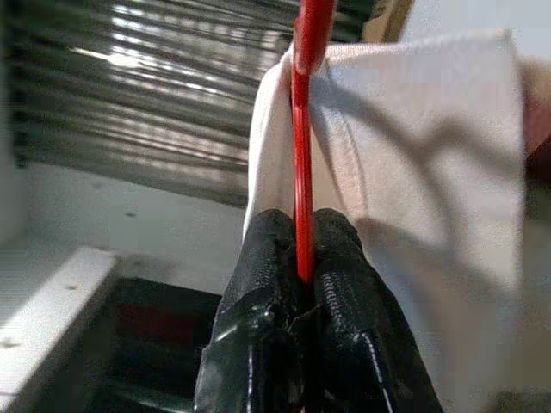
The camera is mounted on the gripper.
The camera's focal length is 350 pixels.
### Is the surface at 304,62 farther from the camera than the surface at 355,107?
no

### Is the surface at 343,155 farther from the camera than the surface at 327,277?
yes

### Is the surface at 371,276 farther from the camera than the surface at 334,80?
no

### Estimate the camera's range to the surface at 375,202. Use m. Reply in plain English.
The surface at 375,202 lies at roughly 0.107 m from the camera.

